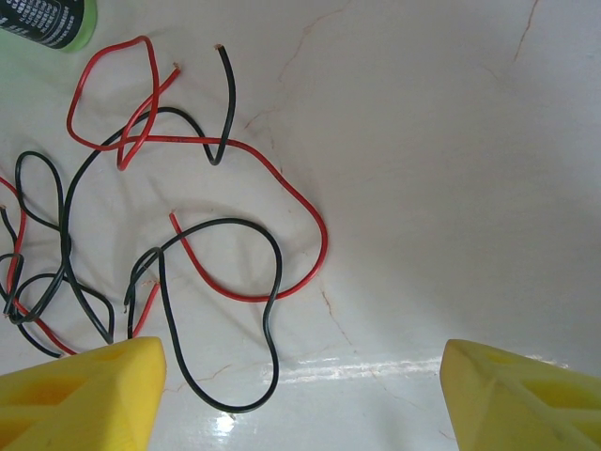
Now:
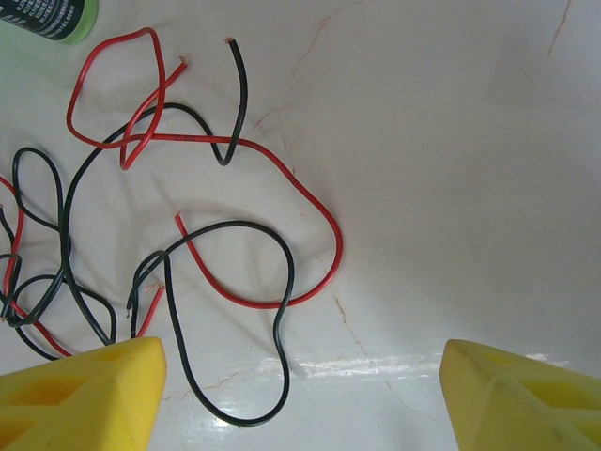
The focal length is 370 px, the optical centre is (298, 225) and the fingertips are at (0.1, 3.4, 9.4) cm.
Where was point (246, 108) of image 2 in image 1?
[234, 111]
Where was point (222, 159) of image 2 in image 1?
[213, 159]
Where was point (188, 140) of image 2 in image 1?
[181, 141]
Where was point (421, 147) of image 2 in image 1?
[400, 146]
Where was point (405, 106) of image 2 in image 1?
[385, 108]
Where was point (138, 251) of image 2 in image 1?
[135, 249]
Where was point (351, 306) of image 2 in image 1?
[337, 298]
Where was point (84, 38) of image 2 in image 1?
[84, 46]
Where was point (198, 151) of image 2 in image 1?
[191, 152]
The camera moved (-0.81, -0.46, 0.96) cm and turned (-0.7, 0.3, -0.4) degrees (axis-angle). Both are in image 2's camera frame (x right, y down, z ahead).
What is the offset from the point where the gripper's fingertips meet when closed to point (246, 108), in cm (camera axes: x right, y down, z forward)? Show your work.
Match in image 1: (234, 111)
Lens distortion: small
With the camera's turn undone = (234, 111) rotated by (0.7, -0.3, 0.4) degrees = (233, 105)
Parallax in x = 233 - 246 = -13 px
Pixels from centre = 233 - 298 = -65 px
Depth = (focal length * move right - pixels from centre * move ahead) / parallax = (370 * (-0.81) - (-65) * 0.96) / (-13) = (-299.7 - (-62.4)) / (-13) = -237.3 / (-13) = 18.3 cm
Right of the camera = (x - centre x) * depth / focal length = (246 - 298) * 18.3 / 370 = -2.6 cm
Down from the camera = (y - centre y) * depth / focal length = (108 - 225) * 18.3 / 370 = -5.8 cm
From the fingertips = (right, down, depth) - fingertips = (-2.6, -5.8, 18.3) - (0.1, 3.4, 9.4) = (-2.7, -9.2, 8.9) cm
Between the fingers? no
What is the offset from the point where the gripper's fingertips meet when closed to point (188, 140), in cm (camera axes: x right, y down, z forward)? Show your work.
Match in image 1: (181, 141)
Lens distortion: small
With the camera's turn undone = (181, 141) rotated by (0.7, -0.3, 0.4) degrees = (179, 135)
Parallax in x = 179 - 188 = -9 px, too small to triangulate
Estimated depth ≈ 19.3 cm
Right of the camera = (x - centre x) * depth / focal length = (188 - 298) * 19.3 / 370 = -5.7 cm
Down from the camera = (y - centre y) * depth / focal length = (140 - 225) * 19.3 / 370 = -4.4 cm
From the fingertips = (right, down, depth) - fingertips = (-5.7, -4.4, 19.3) - (0.1, 3.4, 9.4) = (-5.8, -7.8, 9.9) cm
Between the fingers? no
